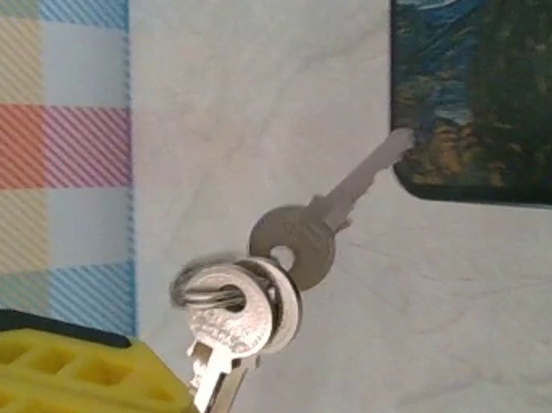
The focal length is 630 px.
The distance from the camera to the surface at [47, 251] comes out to 69.4 cm.
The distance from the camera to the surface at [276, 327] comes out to 10.5 cm.
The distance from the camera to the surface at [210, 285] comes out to 11.0 cm.
